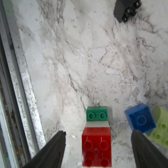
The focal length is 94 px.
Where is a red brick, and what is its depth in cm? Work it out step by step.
Pixel: (96, 146)
Edge pixels: (82, 147), (111, 146)
Size in pixels = sqrt((111 - 82)^2 + (147 - 146)^2) = 29 px
True size: about 3.0 cm
Distance from the camera = focal length * true size / size in pixels = 94 * 3.0 / 29 = 9.7 cm
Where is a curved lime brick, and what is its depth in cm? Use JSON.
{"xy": [165, 127], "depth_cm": 13.6}
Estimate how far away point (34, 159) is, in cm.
6.0
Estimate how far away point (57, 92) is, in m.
0.160
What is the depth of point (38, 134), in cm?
17.7
